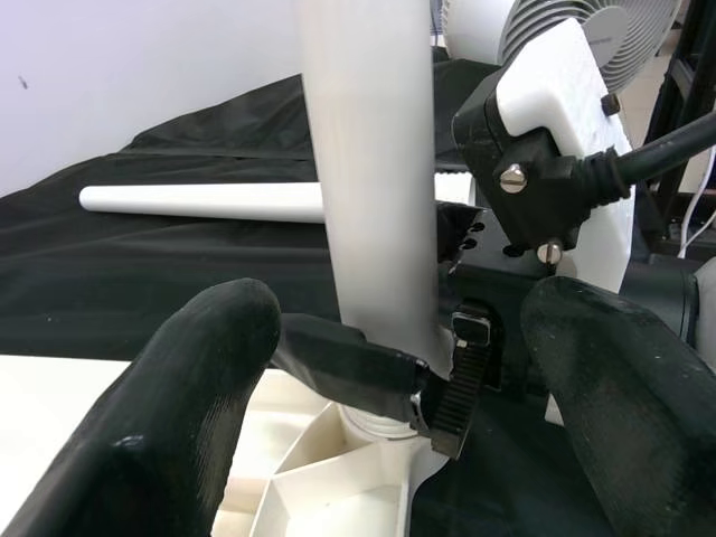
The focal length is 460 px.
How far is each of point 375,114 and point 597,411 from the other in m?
0.087

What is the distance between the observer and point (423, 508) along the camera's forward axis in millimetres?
198

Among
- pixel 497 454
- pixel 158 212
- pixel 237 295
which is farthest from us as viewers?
pixel 158 212

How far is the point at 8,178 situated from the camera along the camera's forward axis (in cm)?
53.9

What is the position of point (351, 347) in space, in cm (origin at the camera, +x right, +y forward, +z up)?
(-0.3, 14.1, -2.5)

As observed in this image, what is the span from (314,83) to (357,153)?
0.022 metres

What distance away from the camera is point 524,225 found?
0.106 metres

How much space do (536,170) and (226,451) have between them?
0.263 ft

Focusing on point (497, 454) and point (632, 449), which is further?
point (497, 454)

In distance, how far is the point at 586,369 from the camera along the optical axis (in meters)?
0.074

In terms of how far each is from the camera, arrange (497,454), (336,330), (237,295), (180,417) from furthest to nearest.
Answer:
1. (497,454)
2. (336,330)
3. (237,295)
4. (180,417)

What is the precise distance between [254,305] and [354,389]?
0.061 m

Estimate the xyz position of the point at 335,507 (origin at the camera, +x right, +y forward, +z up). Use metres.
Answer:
(-0.011, 0.190, -0.101)

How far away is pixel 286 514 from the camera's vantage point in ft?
0.615

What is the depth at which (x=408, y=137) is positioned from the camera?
4.87 inches

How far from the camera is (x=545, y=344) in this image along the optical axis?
0.089 meters

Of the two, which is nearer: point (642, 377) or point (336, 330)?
point (642, 377)

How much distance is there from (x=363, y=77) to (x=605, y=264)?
0.254 feet

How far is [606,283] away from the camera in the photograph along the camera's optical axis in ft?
0.382

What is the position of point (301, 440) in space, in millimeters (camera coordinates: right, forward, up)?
(-26, 194, -74)

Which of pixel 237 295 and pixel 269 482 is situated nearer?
pixel 237 295

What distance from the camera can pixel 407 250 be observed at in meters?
0.139
